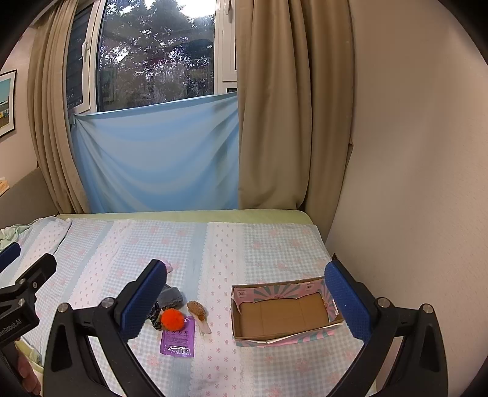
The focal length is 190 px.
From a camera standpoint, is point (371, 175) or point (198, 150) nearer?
point (371, 175)

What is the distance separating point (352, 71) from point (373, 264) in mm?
902

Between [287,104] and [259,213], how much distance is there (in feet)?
1.882

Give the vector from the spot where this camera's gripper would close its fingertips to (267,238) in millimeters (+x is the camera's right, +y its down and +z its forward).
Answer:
(102, 110, 712)

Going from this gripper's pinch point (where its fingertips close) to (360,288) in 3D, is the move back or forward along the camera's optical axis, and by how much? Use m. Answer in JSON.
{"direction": "back", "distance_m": 0.051}

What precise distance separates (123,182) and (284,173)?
3.406 ft

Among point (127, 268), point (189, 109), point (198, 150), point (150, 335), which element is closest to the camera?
point (150, 335)

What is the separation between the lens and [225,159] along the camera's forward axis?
1.104 m

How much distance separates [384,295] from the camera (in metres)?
0.534

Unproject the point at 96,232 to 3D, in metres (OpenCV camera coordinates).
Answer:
(-0.846, 0.146, 0.817)

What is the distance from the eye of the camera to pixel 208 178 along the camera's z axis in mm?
1155

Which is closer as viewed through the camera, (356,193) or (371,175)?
(371,175)

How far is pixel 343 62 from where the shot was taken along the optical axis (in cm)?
59.8

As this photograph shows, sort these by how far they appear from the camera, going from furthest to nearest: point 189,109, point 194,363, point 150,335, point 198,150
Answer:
point 198,150 → point 189,109 → point 150,335 → point 194,363

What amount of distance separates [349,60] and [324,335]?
111.1 cm

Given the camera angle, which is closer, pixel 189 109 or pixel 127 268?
pixel 127 268

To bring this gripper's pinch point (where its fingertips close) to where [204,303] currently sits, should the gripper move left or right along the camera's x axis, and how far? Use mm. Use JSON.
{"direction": "left", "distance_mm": 138}

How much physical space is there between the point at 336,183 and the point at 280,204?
0.330m

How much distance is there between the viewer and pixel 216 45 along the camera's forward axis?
2.436 feet

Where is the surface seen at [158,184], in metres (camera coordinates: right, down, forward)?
(-0.564, -0.145, 1.125)

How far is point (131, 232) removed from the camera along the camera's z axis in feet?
2.746

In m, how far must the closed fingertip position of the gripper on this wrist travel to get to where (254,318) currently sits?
0.499

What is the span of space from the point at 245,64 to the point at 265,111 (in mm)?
247

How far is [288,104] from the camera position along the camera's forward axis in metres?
0.725

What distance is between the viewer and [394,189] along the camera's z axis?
0.541 m

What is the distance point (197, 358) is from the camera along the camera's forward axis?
0.395 metres

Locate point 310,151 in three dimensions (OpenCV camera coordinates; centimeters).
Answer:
(32.4, -27.0, 86.7)
